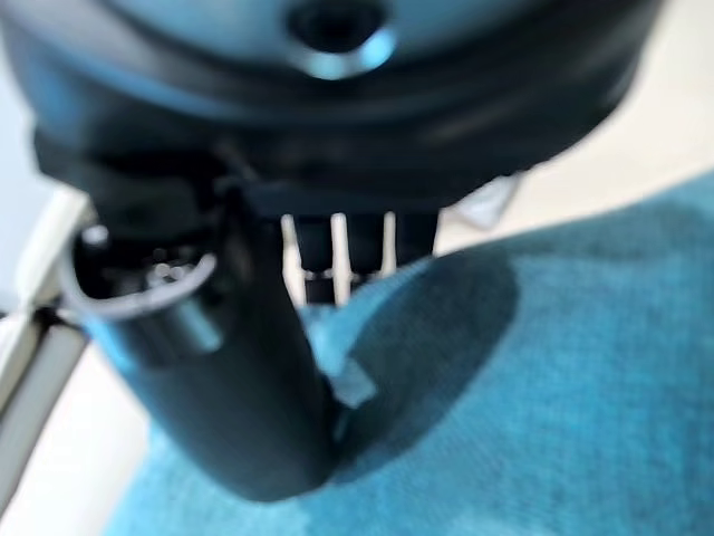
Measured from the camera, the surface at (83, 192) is 5.5cm away.
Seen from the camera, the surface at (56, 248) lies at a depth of 38.2cm.
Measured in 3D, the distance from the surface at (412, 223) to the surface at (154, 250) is 9.0cm.
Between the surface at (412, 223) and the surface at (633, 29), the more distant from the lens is the surface at (412, 223).
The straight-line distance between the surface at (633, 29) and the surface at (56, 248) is 50.7cm.
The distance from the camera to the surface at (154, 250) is 6.3cm.
